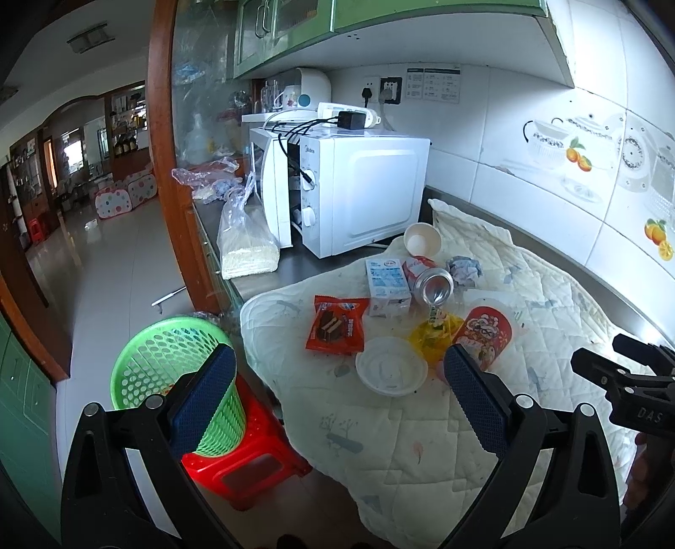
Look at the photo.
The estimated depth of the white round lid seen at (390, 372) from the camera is 32 centimetres.
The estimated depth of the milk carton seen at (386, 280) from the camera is 42 centimetres.
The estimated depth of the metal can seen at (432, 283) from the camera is 36 centimetres.
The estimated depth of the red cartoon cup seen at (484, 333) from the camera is 29 centimetres.
